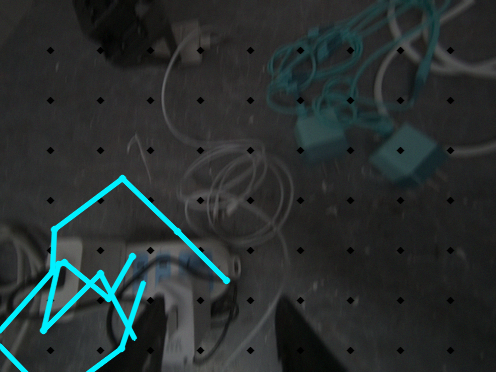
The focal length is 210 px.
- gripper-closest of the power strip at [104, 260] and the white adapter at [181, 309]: The white adapter.
